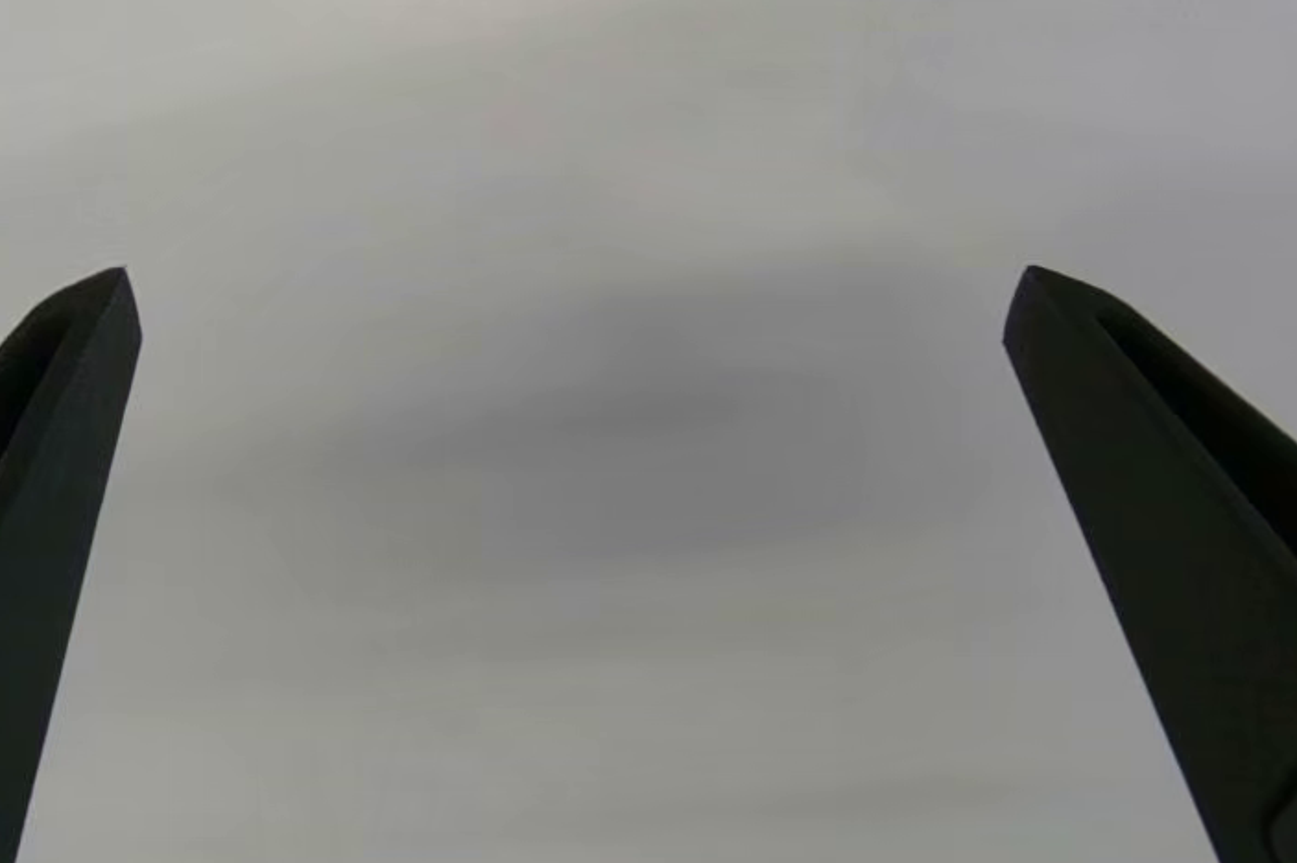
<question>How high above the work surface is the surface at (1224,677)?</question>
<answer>12.5 centimeters</answer>
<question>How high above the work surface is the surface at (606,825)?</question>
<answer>0.0 centimeters</answer>
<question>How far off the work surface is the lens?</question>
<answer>21.2 centimeters</answer>
